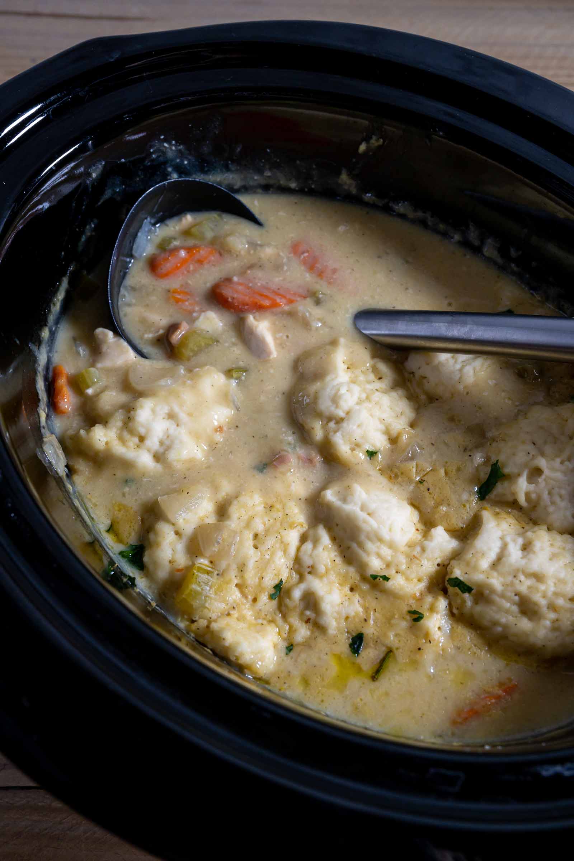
Out of the diced celery at (195, 588) and the dumpling at (163, 424), the one that is bigger in person is the dumpling.
The true length of the chopped onion at (152, 375), not its pixel size, is 1.0 inches.
Taking its longest dimension, the sliced carrot at (252, 295) measures about 1.8 inches.
The physical width of the chopped onion at (152, 375) comes out to 0.5 inches.
The real width of the metal ladle at (154, 215) is roughly 3.0 inches.
Looking at the metal ladle at (154, 215) and the diced celery at (195, 588), what sits nearer the lens is the diced celery.
The distance between the lens and the sliced carrot at (252, 295) is 21.5 inches.
